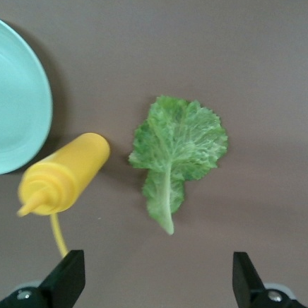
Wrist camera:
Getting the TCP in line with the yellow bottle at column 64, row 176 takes 8.4 cm left and 3.9 cm up.
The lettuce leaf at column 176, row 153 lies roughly 19.3 cm from the fingertips.
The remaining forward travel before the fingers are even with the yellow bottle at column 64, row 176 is 6.9 cm.
